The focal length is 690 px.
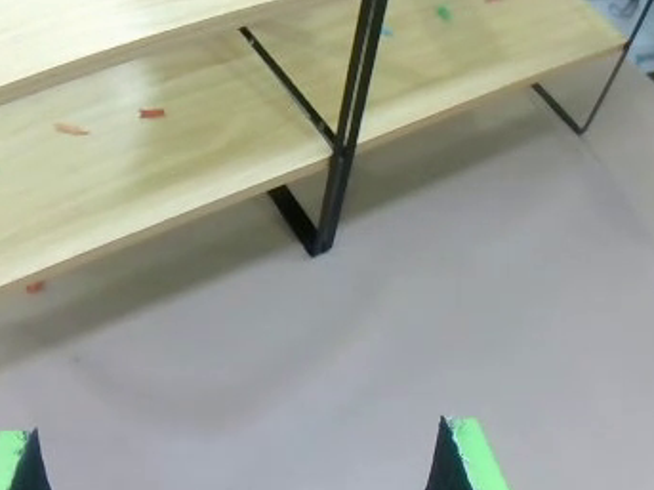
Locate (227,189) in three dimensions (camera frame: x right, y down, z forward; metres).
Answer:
(-0.079, -0.045, 0.550)

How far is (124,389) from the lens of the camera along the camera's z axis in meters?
0.610

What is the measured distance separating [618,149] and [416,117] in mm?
395

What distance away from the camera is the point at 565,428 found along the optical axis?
2.130 ft

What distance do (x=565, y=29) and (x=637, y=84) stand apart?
0.962 feet

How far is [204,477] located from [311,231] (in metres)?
0.274

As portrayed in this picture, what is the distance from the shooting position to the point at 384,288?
27.75 inches

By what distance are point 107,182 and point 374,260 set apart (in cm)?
29.8

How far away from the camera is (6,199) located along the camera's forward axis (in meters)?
0.518

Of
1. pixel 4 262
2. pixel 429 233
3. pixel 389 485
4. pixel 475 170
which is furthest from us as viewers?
pixel 475 170

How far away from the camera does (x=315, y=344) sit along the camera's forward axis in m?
0.662

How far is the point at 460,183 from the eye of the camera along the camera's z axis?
2.597 ft

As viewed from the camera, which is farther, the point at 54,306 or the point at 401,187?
the point at 401,187

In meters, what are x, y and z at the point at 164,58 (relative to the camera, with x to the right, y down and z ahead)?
(-0.151, -0.179, 0.628)

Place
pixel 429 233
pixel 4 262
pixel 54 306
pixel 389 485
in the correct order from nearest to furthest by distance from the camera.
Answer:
1. pixel 4 262
2. pixel 389 485
3. pixel 54 306
4. pixel 429 233

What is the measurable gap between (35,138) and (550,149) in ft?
1.993

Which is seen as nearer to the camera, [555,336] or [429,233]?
[555,336]

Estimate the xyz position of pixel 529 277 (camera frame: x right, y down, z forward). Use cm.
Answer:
(22.2, 3.4, 73.6)

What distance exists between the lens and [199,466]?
58.4 cm

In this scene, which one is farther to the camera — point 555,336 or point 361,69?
point 555,336

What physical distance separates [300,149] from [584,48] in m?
0.361

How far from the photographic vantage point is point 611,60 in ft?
3.151

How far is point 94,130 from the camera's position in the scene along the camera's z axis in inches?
22.34
